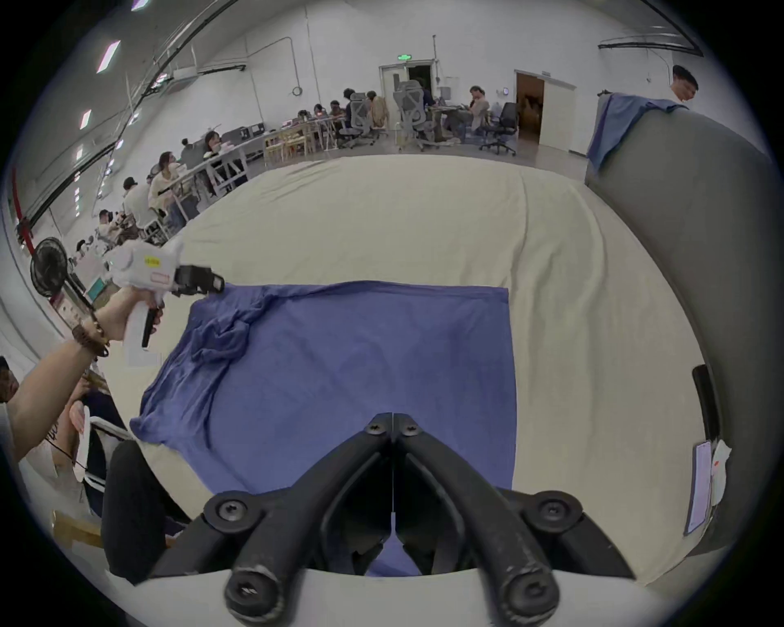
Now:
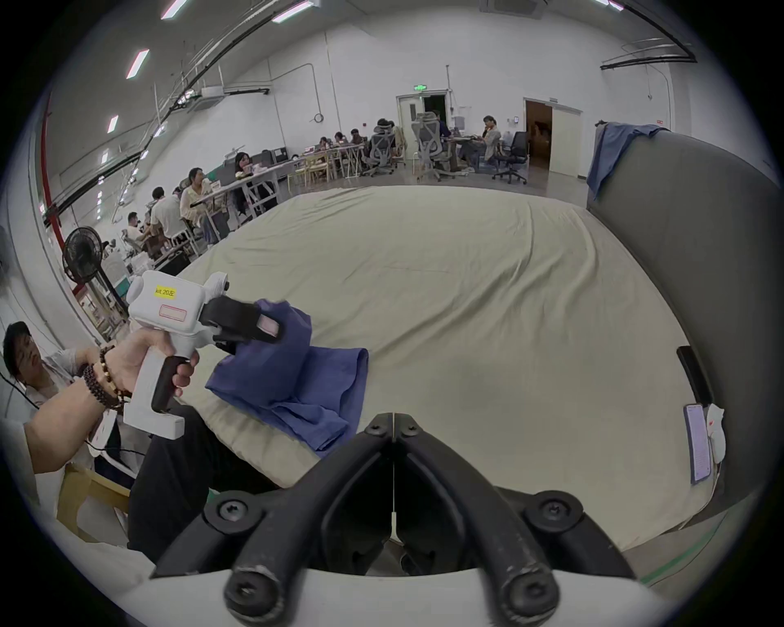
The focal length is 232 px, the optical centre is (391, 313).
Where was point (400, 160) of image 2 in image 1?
[382, 130]
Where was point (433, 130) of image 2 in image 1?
[417, 99]
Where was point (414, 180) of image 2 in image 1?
[395, 150]
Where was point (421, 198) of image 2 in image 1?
[395, 168]
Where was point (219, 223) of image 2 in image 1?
[188, 207]
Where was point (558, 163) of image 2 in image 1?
[549, 136]
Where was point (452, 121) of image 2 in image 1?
[437, 90]
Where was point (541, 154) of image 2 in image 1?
[531, 127]
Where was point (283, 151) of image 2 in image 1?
[261, 126]
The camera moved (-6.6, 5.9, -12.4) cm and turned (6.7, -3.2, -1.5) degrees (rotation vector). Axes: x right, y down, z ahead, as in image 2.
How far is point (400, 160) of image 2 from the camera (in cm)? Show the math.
In image 1: (382, 130)
Lens distortion: too large to triangulate
Estimated depth ≈ 500.5 cm
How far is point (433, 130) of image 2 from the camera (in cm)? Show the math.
In image 1: (417, 99)
Lens distortion: too large to triangulate
Estimated depth ≈ 282.6 cm
